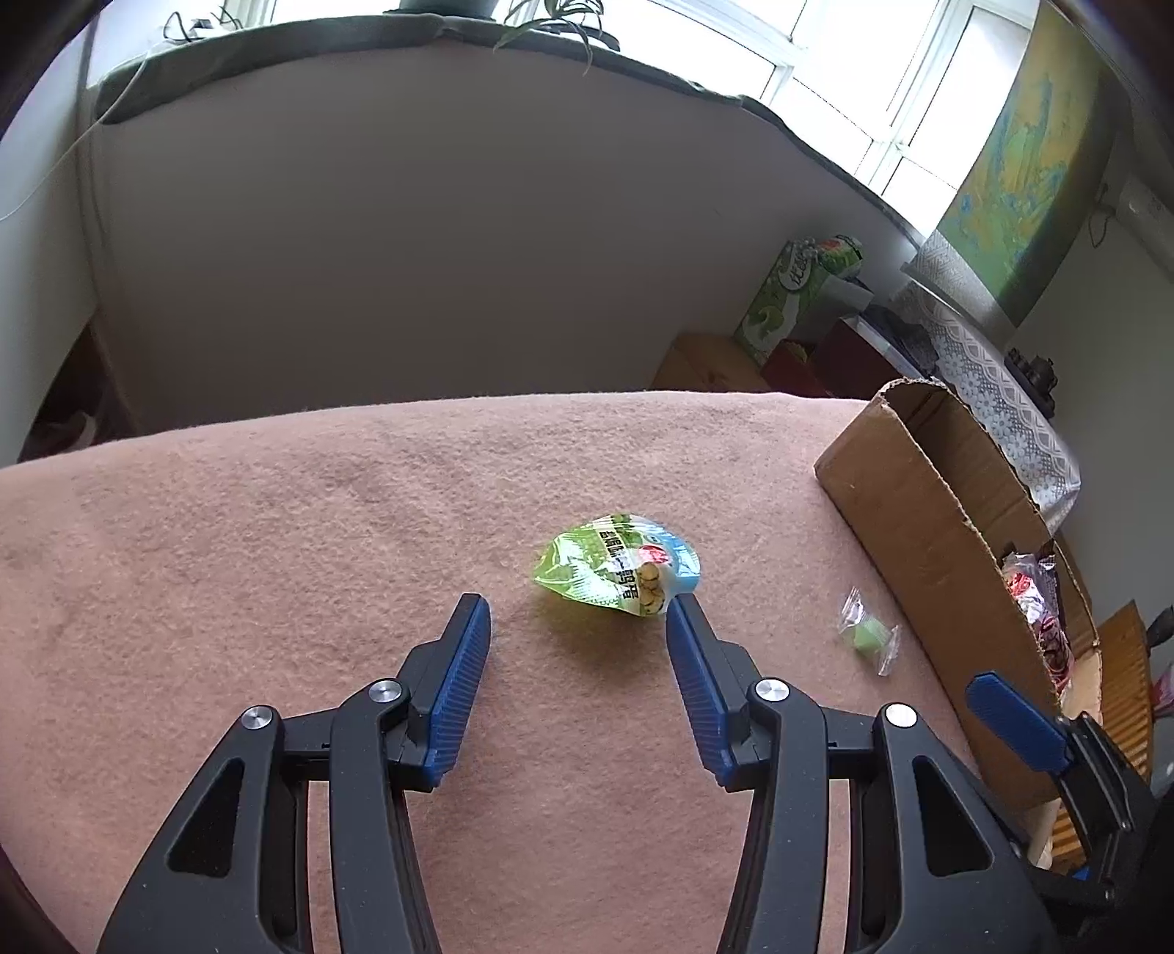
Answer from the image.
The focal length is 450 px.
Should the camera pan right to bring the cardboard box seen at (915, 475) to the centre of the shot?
yes

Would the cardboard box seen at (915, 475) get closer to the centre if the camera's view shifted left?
no

